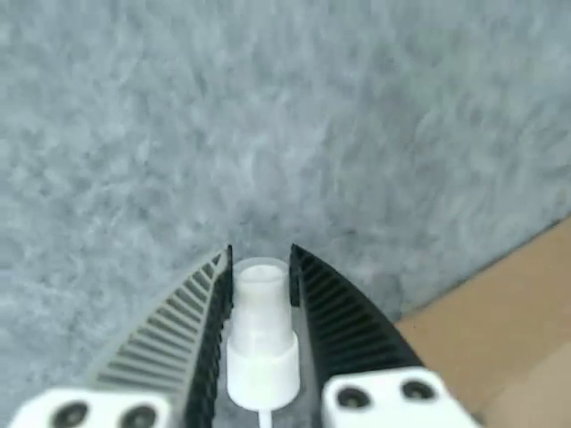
the surface at (97, 305) to the surface at (148, 69) dist - 7.8 centimetres
far object the surface at (319, 127) vs the surface at (342, 306) - The surface at (319, 127)
the surface at (192, 78) range from camera - 12.1 centimetres
